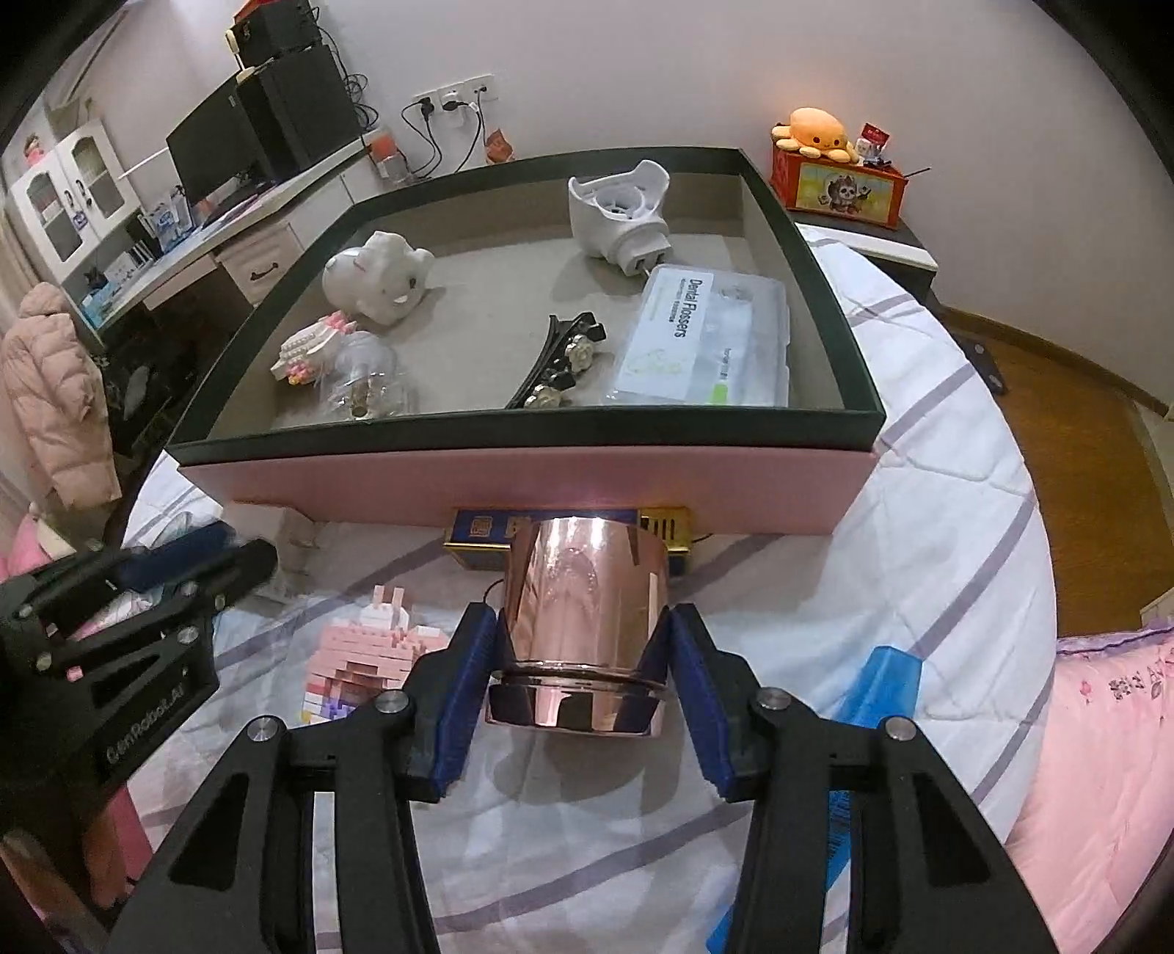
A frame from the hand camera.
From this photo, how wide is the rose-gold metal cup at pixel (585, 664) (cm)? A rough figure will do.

Best guess: 4 cm.

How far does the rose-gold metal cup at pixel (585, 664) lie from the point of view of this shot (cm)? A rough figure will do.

Around 9 cm.

